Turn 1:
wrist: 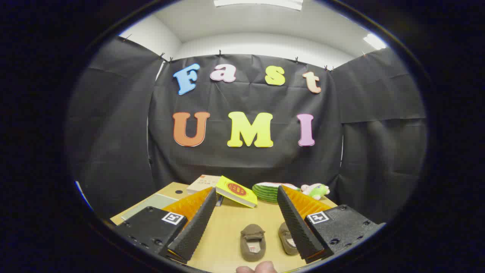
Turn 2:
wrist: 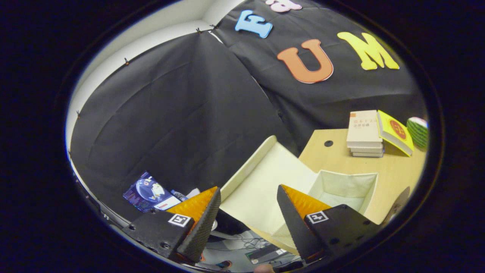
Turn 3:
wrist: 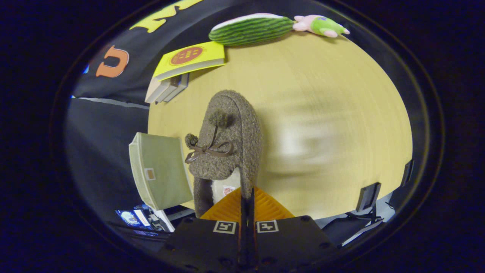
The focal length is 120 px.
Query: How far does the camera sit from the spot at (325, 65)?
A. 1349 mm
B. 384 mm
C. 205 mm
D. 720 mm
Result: C
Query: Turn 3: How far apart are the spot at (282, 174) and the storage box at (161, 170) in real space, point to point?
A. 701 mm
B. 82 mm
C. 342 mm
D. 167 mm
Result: C
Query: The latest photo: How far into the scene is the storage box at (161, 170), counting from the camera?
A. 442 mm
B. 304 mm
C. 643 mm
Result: B
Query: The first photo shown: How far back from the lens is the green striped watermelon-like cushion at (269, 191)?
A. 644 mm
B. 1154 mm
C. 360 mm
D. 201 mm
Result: A
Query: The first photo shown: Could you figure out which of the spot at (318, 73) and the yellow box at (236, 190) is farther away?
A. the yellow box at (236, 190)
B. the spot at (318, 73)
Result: B
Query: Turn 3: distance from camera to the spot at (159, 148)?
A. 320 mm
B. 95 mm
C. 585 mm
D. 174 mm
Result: A
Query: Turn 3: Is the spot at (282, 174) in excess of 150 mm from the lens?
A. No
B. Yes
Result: B
